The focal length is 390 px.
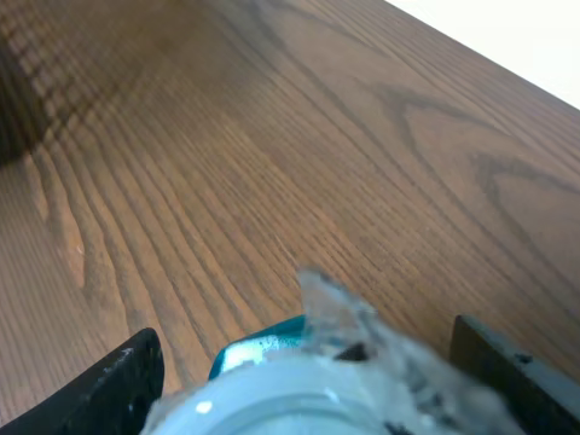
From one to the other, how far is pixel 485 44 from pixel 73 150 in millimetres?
329

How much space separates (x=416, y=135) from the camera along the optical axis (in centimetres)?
27.6

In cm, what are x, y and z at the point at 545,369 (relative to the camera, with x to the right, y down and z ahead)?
(4.6, 2.7, 6.8)

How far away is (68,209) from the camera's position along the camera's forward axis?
0.820ft

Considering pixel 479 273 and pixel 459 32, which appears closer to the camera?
pixel 479 273

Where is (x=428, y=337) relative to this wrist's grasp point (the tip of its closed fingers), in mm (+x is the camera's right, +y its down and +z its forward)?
(70, 27, 105)

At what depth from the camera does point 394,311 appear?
0.682ft

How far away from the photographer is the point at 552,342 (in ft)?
0.643

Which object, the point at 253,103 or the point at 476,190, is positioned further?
the point at 253,103

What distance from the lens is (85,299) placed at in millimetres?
217

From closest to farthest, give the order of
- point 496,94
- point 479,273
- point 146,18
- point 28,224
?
point 479,273
point 28,224
point 496,94
point 146,18

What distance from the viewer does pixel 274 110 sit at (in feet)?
0.959

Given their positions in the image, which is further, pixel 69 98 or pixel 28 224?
pixel 69 98

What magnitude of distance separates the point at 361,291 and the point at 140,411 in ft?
0.486

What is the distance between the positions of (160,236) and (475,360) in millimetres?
195

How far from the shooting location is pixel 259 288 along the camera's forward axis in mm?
217

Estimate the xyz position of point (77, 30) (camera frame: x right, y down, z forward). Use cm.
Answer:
(-19.3, -17.0, 35.7)

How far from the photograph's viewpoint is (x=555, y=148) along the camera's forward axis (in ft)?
0.870

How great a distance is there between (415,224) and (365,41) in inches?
7.27

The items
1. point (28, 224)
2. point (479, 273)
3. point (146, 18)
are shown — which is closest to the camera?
point (479, 273)

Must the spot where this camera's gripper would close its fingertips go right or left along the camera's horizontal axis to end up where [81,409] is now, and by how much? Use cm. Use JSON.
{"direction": "left", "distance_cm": 3.5}

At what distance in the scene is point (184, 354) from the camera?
0.199 metres

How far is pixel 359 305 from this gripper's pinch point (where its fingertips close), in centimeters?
12.2

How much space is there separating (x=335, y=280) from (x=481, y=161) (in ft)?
0.442

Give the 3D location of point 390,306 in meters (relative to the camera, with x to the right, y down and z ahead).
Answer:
(0.054, 0.048, 0.210)

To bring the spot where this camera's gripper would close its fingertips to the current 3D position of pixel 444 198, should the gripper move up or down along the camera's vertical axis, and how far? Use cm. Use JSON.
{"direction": "up", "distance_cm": 4.6}

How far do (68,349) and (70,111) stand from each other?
0.184 meters
